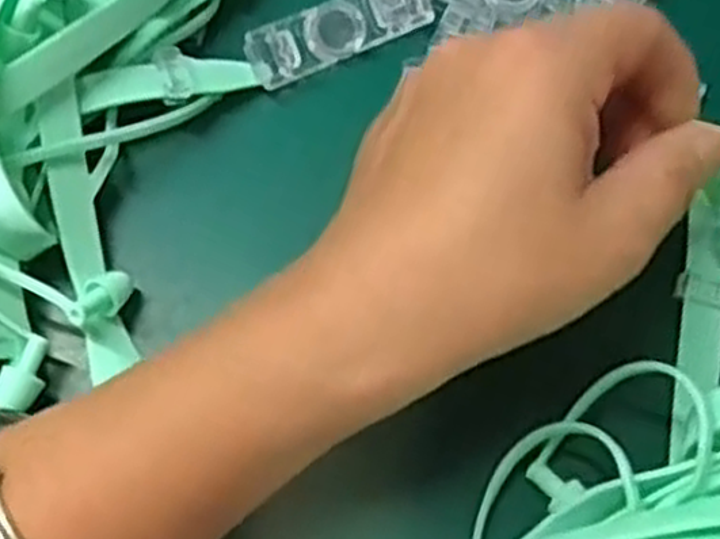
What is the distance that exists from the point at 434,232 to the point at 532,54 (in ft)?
0.155

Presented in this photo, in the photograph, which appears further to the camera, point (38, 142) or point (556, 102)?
point (38, 142)

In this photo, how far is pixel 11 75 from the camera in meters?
0.278

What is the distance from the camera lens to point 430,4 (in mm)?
328

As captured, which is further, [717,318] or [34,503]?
[717,318]

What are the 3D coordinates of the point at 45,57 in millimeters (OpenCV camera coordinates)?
(-89, -60, 283)

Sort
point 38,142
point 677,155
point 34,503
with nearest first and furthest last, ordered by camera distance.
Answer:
point 34,503, point 677,155, point 38,142

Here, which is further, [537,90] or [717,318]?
[717,318]

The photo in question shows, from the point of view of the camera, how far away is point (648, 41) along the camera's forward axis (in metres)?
0.253

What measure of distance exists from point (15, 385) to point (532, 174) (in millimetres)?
150

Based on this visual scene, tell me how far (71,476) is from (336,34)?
169 millimetres

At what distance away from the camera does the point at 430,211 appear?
0.746ft

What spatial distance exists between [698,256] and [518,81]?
0.106 meters

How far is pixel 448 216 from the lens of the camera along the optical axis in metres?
0.227

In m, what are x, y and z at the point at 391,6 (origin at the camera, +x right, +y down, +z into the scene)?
(0.010, -0.085, 0.327)

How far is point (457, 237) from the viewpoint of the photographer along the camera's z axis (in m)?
0.226

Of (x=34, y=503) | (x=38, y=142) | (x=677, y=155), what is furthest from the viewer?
(x=38, y=142)

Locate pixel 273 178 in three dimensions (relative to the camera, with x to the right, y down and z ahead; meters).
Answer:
(-0.028, -0.029, 0.323)

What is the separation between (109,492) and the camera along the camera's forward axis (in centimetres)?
21.8

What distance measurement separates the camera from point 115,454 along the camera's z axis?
0.219 m

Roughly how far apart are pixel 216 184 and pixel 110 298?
5.4 cm

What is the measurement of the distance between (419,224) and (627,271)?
5.2cm

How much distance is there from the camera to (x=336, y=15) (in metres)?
0.325
